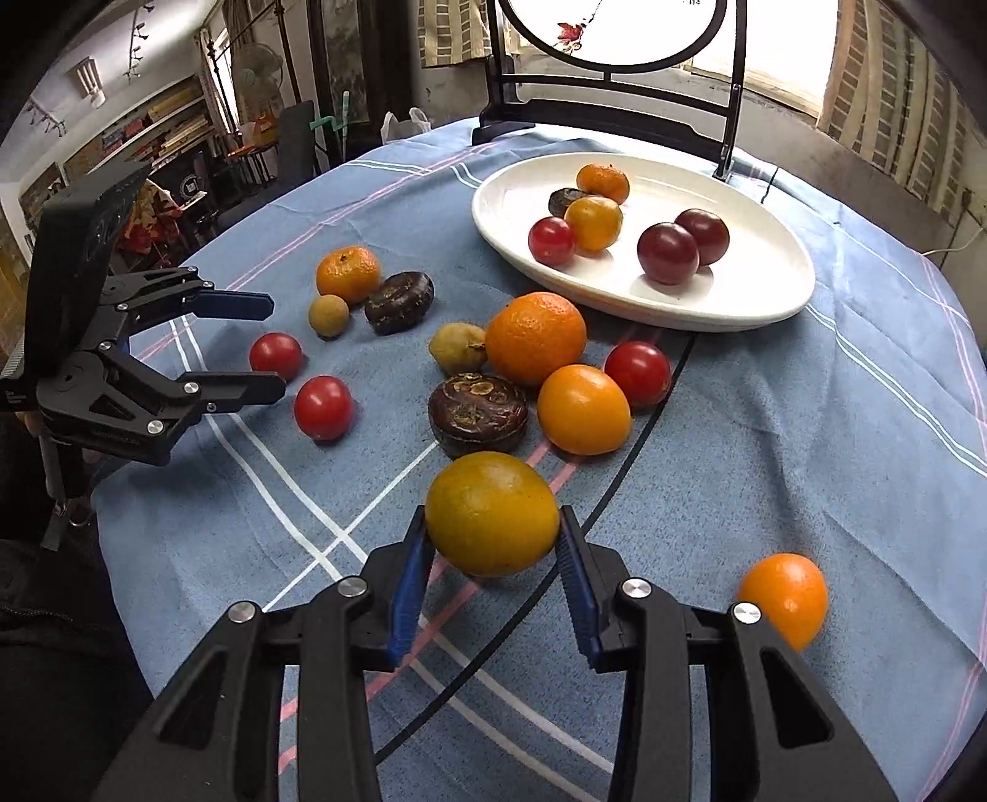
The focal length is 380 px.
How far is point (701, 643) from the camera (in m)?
0.062
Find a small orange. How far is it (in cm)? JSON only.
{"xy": [783, 597], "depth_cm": 8.5}
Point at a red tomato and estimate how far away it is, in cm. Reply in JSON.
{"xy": [322, 406], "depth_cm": 15.4}
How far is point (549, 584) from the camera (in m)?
0.124
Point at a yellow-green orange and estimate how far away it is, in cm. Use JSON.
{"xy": [491, 514], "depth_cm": 9.9}
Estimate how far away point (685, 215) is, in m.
0.201
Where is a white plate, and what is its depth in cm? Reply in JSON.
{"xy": [764, 290], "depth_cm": 19.9}
